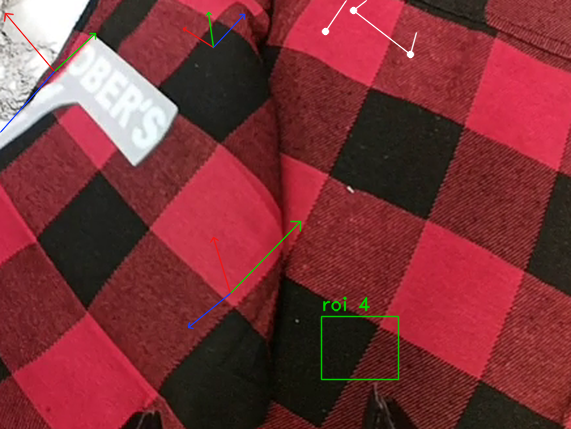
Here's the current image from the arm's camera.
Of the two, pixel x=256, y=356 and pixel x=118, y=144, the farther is pixel x=118, y=144.
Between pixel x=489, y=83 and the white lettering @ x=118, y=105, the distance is 5.7in.
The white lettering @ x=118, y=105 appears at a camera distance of 6.6in.
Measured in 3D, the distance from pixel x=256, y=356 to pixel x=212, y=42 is 4.5in.
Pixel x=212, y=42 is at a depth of 6.4in.
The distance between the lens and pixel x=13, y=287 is 6.0in.
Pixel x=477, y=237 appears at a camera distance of 5.7in.
